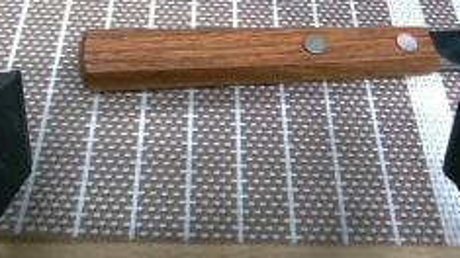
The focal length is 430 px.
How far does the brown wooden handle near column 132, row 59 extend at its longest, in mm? 96
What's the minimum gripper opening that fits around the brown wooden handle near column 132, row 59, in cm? 1.5
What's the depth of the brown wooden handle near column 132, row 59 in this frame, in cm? 10.9
